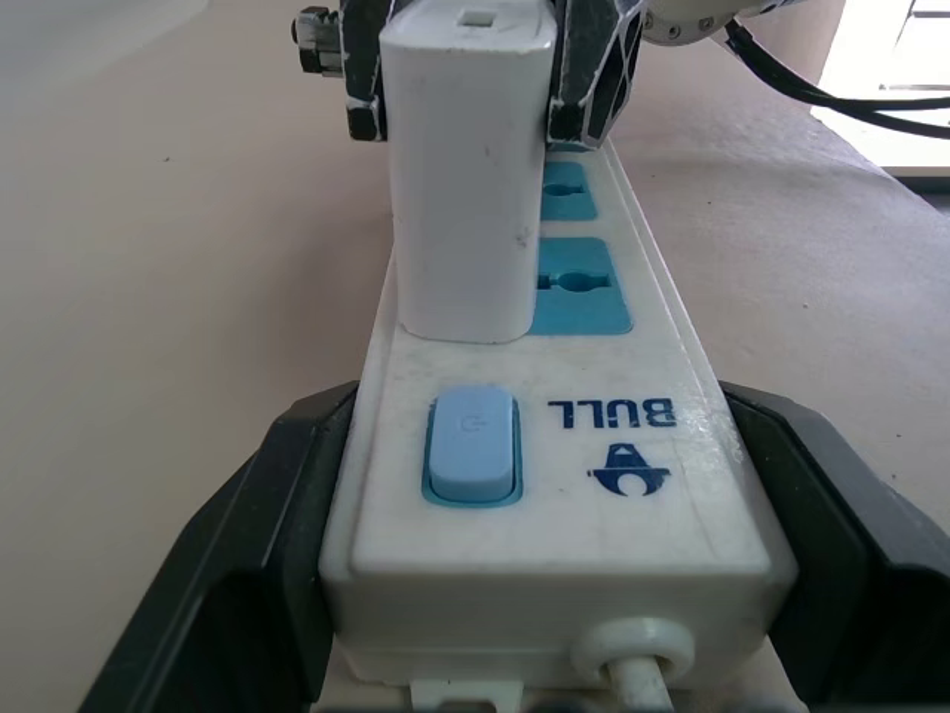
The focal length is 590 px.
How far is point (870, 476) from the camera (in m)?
0.068
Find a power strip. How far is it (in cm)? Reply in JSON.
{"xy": [594, 492], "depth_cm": 7.7}
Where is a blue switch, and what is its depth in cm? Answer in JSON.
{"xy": [472, 447], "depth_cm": 8.0}
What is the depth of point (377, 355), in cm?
10.2
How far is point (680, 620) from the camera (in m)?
0.073
